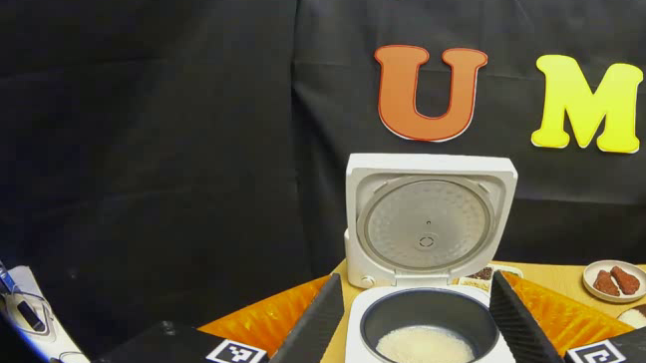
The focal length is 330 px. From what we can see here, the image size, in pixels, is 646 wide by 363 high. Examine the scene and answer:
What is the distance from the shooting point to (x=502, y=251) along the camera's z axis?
2.670 feet

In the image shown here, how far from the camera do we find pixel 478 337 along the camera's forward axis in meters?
0.406

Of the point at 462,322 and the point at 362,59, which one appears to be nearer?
the point at 462,322

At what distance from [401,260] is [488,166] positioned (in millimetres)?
221

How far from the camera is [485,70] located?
28.27 inches

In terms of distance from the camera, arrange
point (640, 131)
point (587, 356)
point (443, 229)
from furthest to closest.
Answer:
point (640, 131) > point (443, 229) > point (587, 356)

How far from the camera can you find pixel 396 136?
2.881 feet

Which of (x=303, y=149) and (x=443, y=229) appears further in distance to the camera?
(x=303, y=149)

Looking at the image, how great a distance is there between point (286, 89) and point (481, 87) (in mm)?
555

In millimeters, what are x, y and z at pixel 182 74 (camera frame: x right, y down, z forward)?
(-356, -263, 676)

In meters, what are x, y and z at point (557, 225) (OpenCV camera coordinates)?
(0.650, 0.171, 0.723)

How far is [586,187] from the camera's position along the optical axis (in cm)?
65.9

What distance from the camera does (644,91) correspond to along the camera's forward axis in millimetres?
497

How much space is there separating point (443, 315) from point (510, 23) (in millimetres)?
827

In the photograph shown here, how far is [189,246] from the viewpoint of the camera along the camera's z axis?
0.784 metres

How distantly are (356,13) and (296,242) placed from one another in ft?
2.721

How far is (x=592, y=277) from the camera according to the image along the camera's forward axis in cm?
54.2
